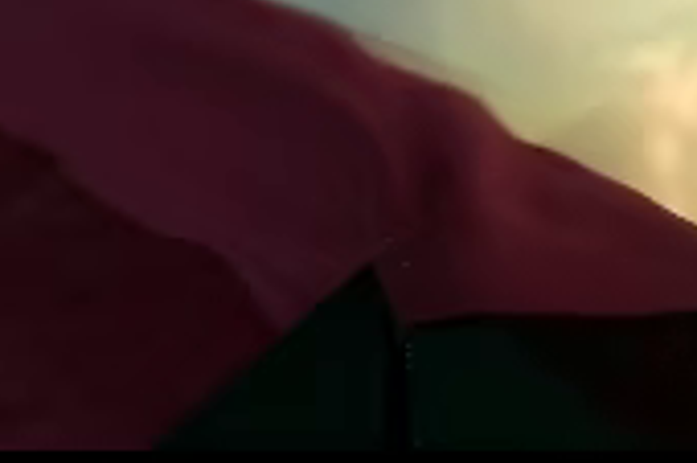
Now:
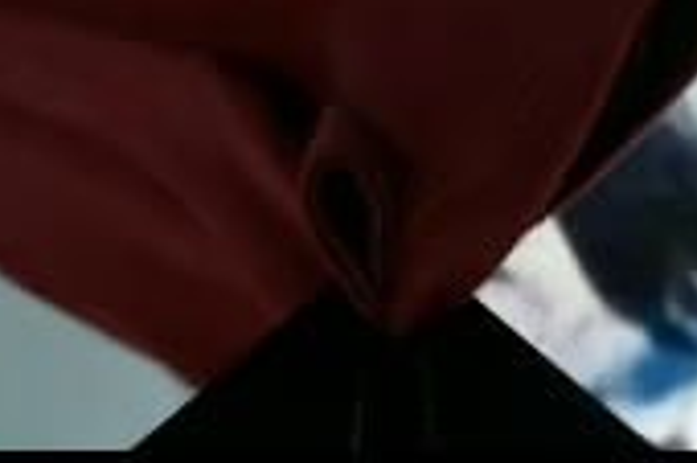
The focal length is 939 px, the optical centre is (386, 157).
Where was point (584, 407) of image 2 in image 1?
on the gripper
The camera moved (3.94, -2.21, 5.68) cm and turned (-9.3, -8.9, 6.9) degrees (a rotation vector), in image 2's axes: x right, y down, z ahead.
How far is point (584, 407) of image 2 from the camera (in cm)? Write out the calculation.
Same point in image 1: it moves with the camera, so can't triangulate
Depth by eye: about 11.1 cm
